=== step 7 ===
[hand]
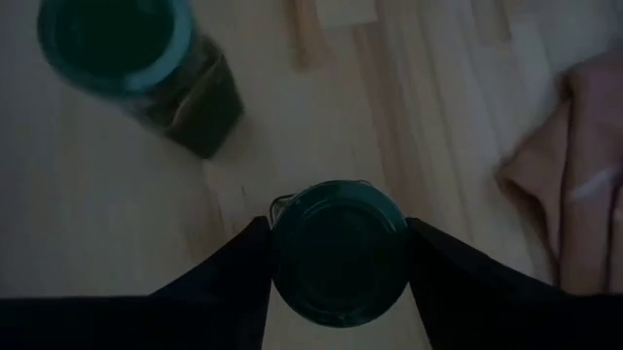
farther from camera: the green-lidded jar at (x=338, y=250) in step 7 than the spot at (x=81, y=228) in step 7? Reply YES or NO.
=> NO
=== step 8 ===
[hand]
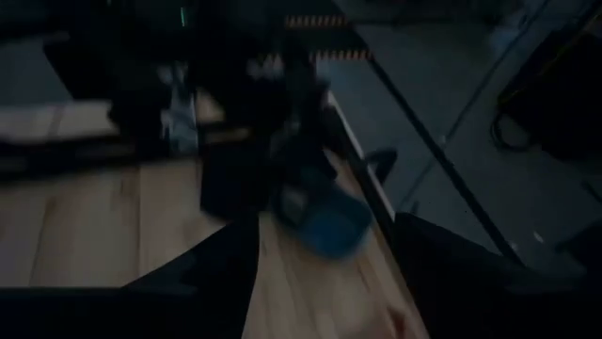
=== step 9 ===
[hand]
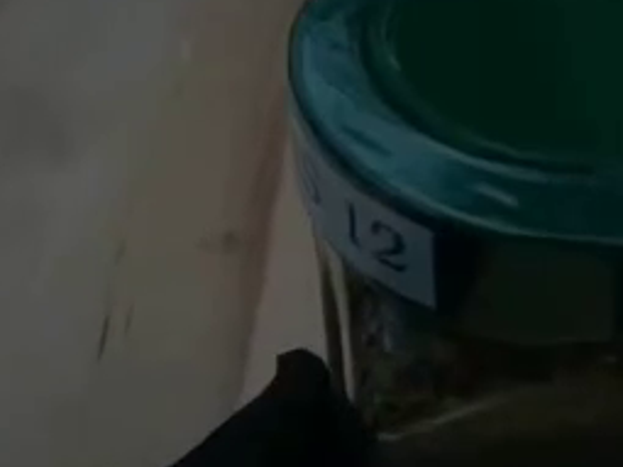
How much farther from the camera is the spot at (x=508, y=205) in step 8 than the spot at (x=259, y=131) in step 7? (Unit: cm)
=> 145 centimetres
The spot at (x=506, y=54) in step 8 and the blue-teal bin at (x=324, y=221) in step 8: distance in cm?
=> 298 centimetres
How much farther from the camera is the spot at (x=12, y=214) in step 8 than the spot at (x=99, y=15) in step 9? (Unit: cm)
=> 22 centimetres
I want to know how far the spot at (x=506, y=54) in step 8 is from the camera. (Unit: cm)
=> 267 centimetres
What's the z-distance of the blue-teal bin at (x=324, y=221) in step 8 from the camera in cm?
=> 53 centimetres
